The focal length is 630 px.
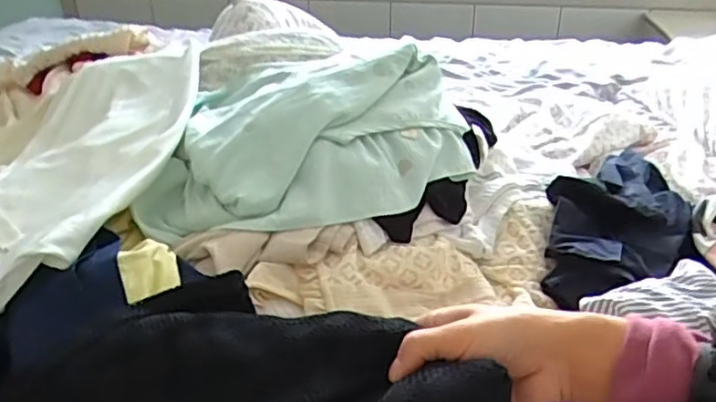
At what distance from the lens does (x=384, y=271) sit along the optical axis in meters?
0.577

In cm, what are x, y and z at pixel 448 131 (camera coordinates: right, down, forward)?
(9.9, -7.5, 69.0)

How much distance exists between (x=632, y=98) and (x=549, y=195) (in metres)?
0.806

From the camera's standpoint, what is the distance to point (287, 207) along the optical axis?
1.865 ft

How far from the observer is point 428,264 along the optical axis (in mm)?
586

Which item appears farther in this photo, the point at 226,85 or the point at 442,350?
the point at 226,85

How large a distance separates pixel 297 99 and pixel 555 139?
1.616 ft

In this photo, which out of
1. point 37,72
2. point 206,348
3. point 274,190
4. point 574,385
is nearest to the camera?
point 574,385

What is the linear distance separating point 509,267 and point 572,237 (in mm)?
77

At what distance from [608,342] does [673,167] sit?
754mm

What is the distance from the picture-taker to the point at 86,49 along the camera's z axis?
0.962 metres

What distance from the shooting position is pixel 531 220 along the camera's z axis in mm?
705

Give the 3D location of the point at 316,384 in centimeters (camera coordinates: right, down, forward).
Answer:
(-2.5, 10.8, 37.4)

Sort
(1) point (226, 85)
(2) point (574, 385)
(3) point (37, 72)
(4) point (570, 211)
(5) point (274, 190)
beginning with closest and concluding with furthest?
(2) point (574, 385), (5) point (274, 190), (4) point (570, 211), (1) point (226, 85), (3) point (37, 72)

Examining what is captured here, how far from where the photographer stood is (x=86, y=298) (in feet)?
1.507

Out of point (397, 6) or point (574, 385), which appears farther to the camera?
point (397, 6)

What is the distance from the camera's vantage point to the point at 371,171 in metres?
0.611

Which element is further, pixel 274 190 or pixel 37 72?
pixel 37 72

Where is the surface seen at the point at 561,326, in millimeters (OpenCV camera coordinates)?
(117, 72, 359)

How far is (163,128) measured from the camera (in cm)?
67.8

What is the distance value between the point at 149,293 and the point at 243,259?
0.091 m

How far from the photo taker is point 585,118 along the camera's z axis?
1018 mm

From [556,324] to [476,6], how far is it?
224.0 centimetres
